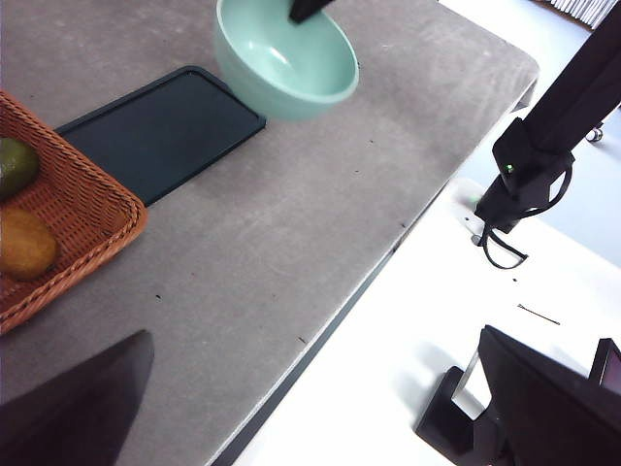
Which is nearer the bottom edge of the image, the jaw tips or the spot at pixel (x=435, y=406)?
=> The spot at pixel (x=435, y=406)
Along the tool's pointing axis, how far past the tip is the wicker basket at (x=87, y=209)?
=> 352 mm
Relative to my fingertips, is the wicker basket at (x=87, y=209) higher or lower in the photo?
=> Higher
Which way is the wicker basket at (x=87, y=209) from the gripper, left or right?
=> Left
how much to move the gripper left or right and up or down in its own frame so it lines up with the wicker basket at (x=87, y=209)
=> Left by 250 mm, then down by 71 mm
